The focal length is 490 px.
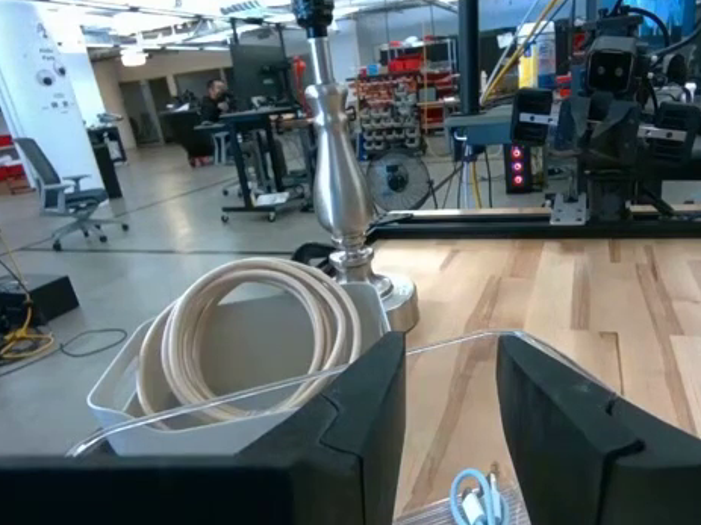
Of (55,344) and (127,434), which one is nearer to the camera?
(127,434)

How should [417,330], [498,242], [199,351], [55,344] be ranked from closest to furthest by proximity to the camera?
[199,351] < [417,330] < [498,242] < [55,344]

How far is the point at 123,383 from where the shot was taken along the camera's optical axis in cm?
33.4

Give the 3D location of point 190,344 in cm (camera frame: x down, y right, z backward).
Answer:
(5.8, -11.2, -35.9)

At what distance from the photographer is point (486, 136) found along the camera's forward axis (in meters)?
1.060

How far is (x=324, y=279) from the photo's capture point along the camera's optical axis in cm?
38.8

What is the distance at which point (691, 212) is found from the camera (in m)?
0.590

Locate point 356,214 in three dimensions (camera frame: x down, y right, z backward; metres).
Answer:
(-0.049, 0.008, -0.500)

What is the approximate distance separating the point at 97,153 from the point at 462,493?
4.921m

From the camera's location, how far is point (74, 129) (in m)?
4.382

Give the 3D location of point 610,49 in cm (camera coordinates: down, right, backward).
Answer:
(-20.7, 25.1, -44.7)

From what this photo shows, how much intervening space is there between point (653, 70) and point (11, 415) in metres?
2.274

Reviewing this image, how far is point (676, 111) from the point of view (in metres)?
0.475

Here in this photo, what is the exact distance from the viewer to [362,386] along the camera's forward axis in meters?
0.079

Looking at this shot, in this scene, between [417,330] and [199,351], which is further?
[417,330]

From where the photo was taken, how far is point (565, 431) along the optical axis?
6.6 cm

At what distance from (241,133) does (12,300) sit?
6.172 feet

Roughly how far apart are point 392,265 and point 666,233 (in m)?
0.346

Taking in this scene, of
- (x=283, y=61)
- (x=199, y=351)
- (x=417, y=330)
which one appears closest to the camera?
(x=199, y=351)

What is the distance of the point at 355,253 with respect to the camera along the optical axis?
0.506 meters

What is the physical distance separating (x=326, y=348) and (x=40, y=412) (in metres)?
1.984

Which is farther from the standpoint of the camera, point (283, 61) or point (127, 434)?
point (283, 61)

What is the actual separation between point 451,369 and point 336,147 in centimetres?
23.0
